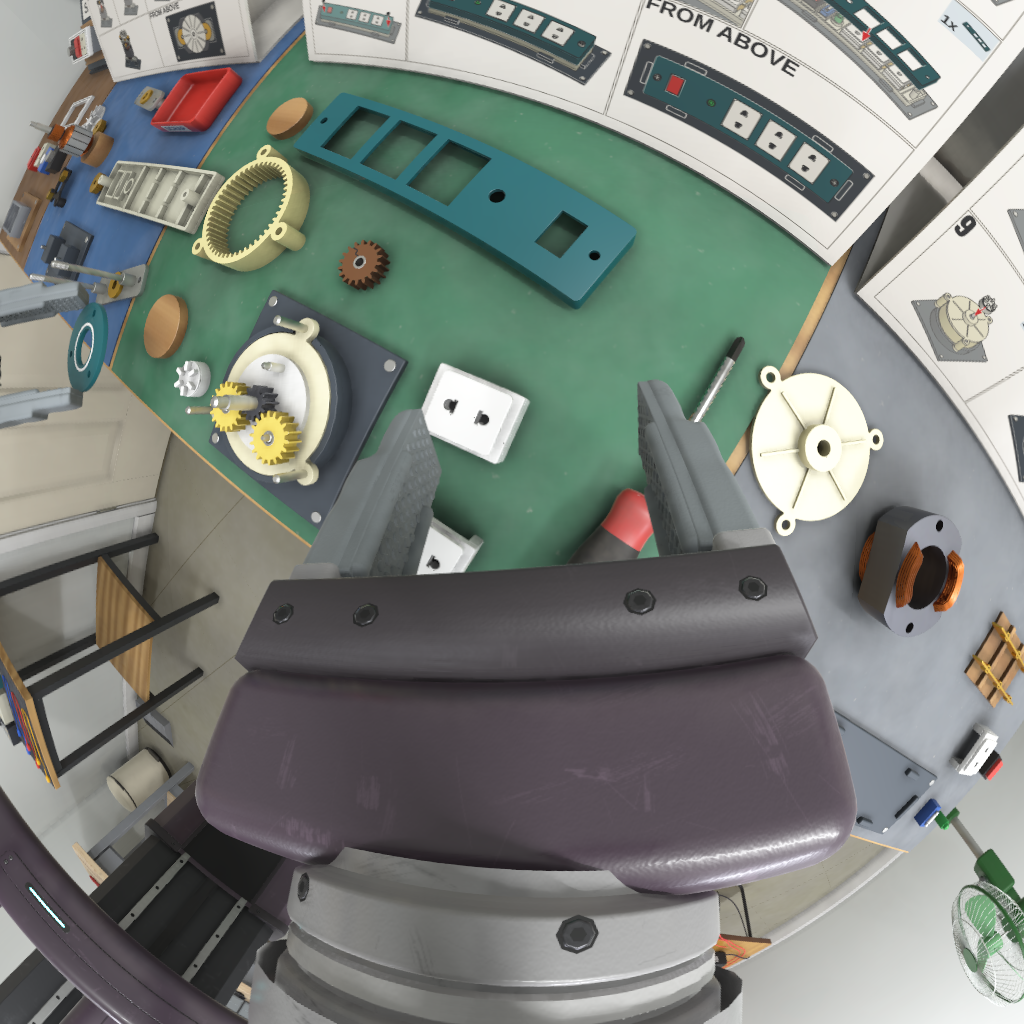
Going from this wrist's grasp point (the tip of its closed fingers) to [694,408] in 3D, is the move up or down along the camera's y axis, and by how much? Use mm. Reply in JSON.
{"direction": "up", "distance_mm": 26}

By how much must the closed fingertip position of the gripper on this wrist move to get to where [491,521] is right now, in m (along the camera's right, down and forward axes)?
(-0.019, 0.035, 0.091)

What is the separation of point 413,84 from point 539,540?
0.33 metres

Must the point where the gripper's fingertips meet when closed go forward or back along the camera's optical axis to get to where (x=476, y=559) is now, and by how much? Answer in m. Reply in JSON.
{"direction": "forward", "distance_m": 0.096}

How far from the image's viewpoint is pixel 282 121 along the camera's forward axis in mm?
202

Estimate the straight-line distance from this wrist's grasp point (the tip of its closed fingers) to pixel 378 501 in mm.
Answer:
64

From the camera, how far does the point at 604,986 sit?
23mm

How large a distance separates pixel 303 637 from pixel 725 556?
0.230 ft

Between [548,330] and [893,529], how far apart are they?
0.23 metres

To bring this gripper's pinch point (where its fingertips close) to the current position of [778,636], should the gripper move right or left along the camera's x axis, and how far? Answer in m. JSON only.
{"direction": "right", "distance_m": 0.030}

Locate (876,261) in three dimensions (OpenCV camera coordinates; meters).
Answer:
(0.228, -0.156, 0.174)

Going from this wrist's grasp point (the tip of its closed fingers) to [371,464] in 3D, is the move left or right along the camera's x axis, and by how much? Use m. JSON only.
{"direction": "left", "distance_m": 0.048}

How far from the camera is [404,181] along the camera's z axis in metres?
0.20

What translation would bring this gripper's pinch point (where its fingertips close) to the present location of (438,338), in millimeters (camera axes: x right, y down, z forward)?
(-48, -67, 77)

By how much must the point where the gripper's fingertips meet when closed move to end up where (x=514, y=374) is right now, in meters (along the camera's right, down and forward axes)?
(-0.006, -0.044, 0.075)

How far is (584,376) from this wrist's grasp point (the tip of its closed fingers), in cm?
8.7

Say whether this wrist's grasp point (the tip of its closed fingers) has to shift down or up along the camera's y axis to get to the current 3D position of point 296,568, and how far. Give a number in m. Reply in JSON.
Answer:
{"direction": "down", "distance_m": 0.042}

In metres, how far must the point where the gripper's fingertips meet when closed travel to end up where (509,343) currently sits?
0.10

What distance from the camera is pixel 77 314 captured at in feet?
0.89

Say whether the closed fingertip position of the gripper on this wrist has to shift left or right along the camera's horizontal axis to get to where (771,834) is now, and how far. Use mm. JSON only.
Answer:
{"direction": "right", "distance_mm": 21}
